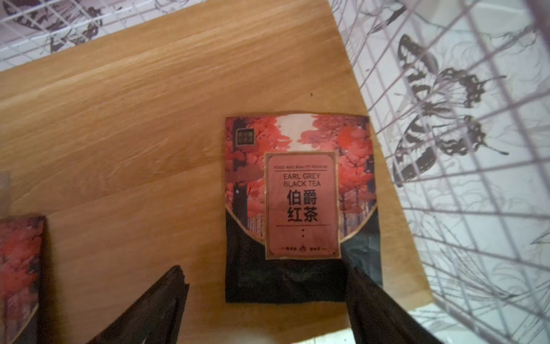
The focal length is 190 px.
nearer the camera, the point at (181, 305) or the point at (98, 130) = The point at (181, 305).
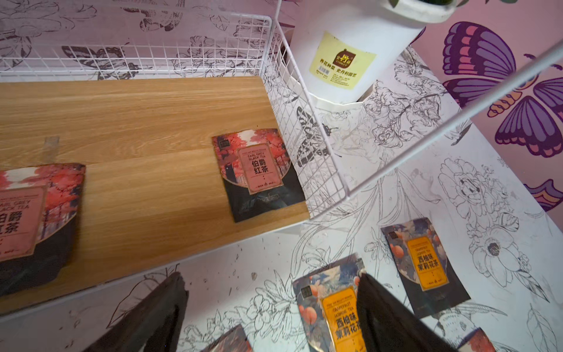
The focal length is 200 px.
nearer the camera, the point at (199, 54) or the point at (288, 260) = The point at (288, 260).
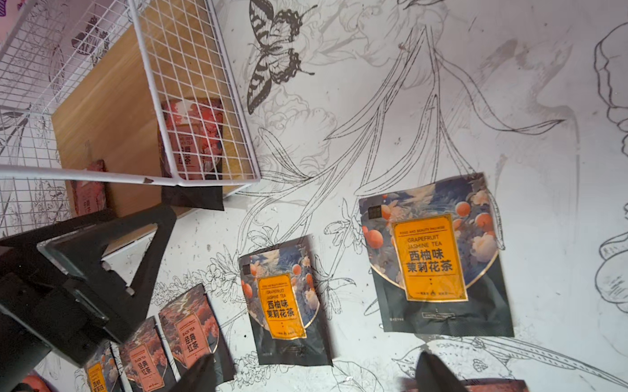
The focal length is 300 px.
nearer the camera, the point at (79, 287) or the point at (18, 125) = The point at (79, 287).
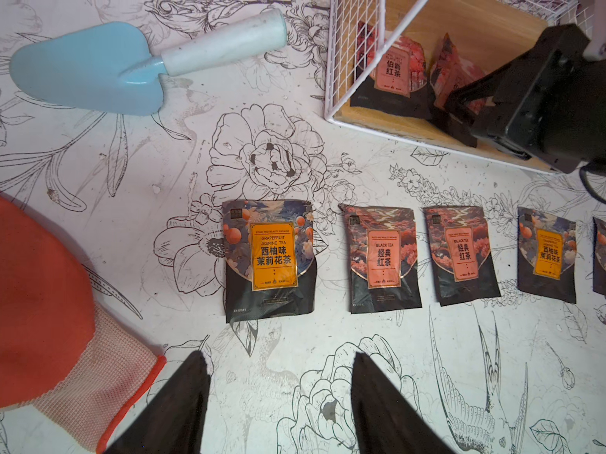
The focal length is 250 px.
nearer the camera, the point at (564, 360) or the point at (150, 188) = The point at (150, 188).
